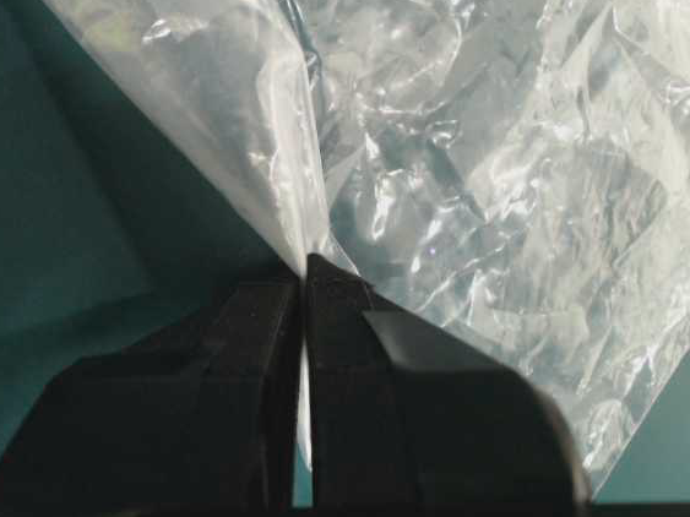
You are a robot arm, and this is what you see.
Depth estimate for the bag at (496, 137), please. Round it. 7 inches
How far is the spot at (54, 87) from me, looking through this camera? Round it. 4 inches
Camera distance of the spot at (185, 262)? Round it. 5 inches
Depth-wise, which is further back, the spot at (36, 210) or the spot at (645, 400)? The spot at (645, 400)
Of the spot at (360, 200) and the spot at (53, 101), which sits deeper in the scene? The spot at (360, 200)
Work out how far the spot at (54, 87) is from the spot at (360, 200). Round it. 3 inches
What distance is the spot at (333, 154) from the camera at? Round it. 6 inches
